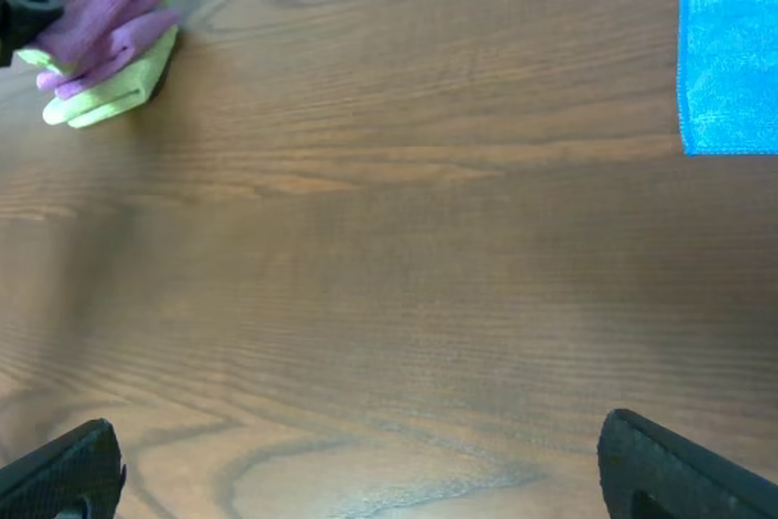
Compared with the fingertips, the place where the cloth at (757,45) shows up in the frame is higher.
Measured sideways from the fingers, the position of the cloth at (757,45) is 22.6 cm to the right.
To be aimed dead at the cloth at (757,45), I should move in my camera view up.
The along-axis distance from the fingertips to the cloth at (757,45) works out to 23.0 cm.
